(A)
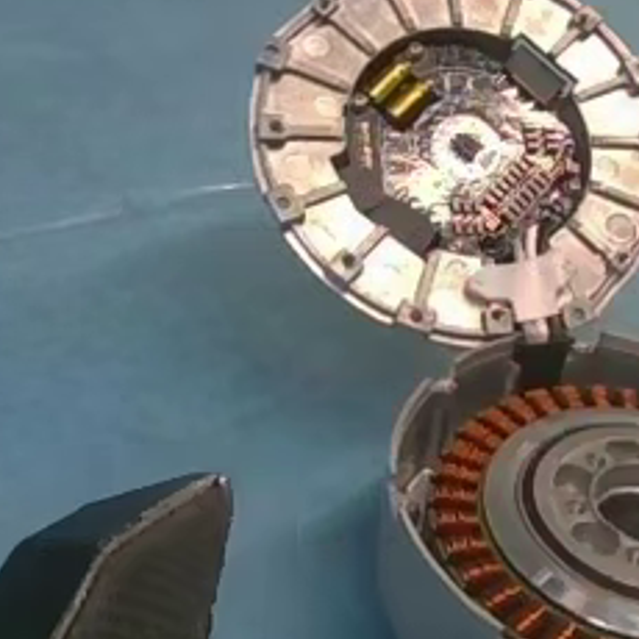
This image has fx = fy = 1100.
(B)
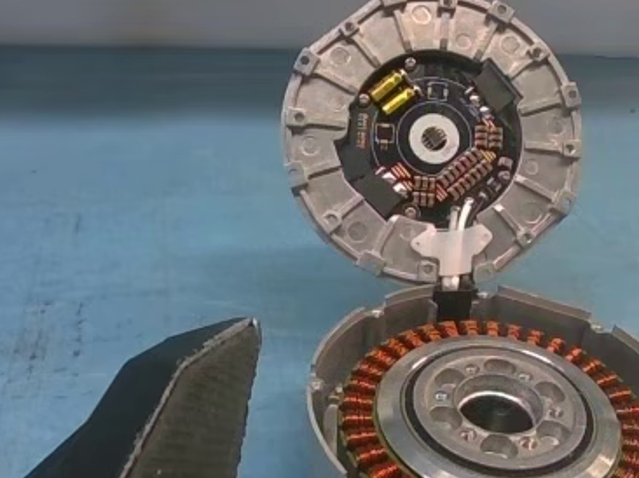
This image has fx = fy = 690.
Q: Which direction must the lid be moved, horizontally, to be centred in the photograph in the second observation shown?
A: Left
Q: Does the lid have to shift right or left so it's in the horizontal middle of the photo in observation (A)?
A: Left
